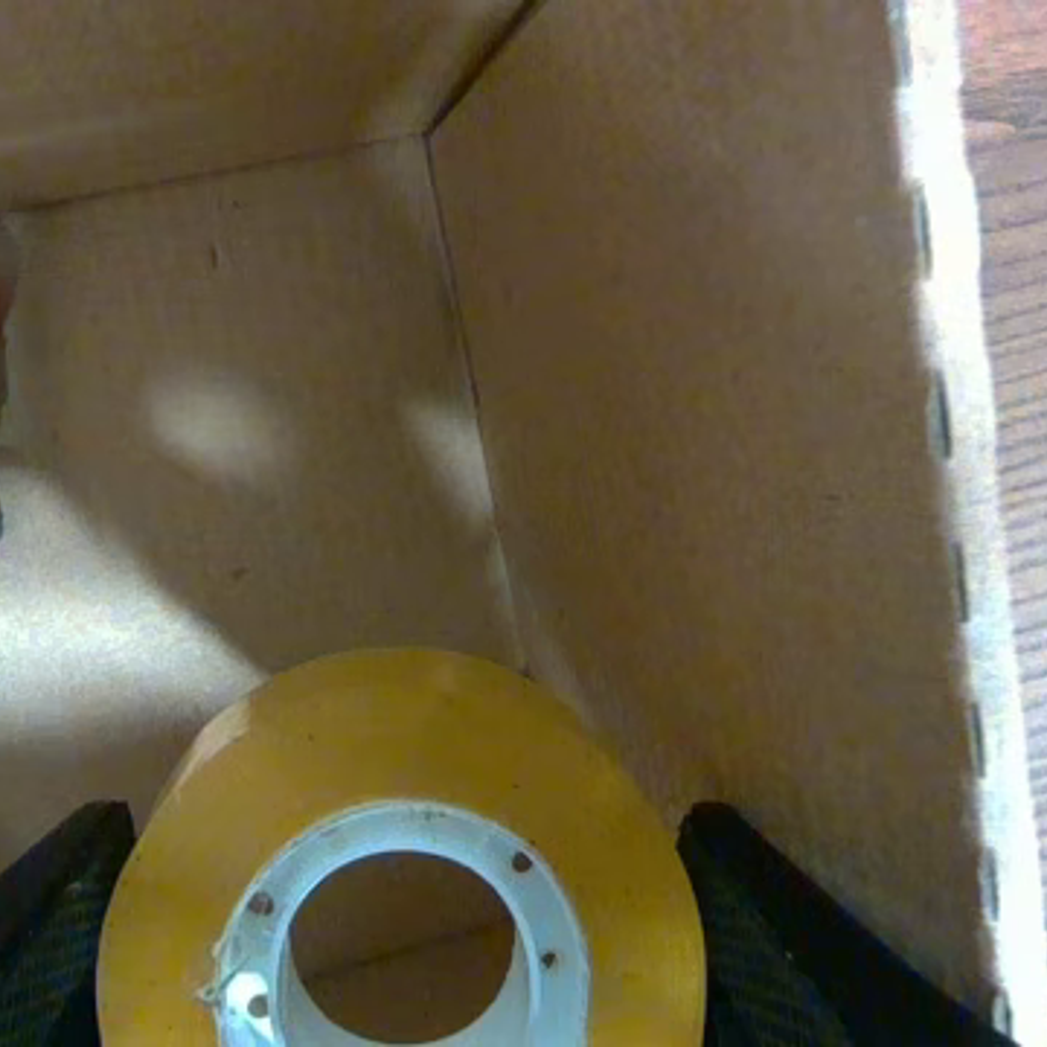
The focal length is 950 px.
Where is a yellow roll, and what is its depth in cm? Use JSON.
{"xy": [399, 751], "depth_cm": 7.9}
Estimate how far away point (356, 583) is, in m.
0.147
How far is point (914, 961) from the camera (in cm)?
6.9
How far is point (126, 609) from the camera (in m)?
0.141
